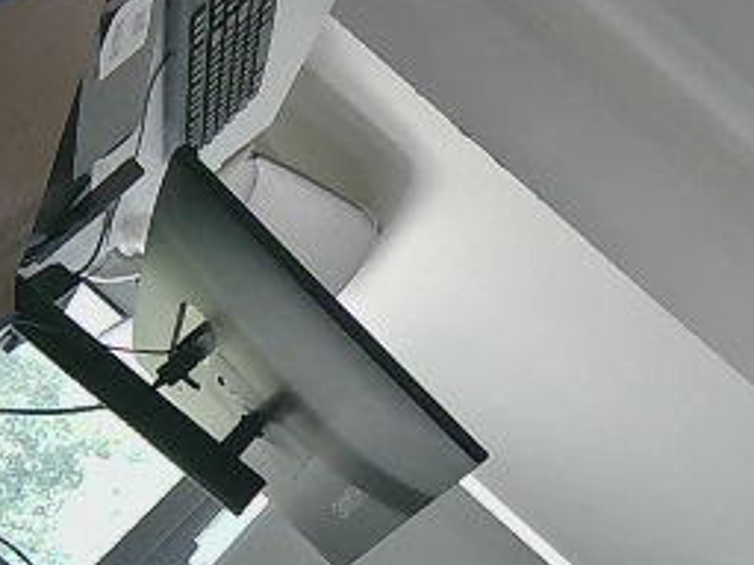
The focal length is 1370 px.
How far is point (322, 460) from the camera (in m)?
1.17
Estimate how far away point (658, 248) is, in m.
2.38
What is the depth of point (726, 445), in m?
2.46
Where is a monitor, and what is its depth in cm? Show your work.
Position in the image: (269, 363)
Edge pixels: (148, 241), (413, 513)
Apparent size = √((413 − 148)² + (513 − 241)²) = 380 px
Actual size ≈ 31.2 cm
Distance = focal length × actual size / apparent size = 1370 × 31.2 / 380 = 112.5 cm
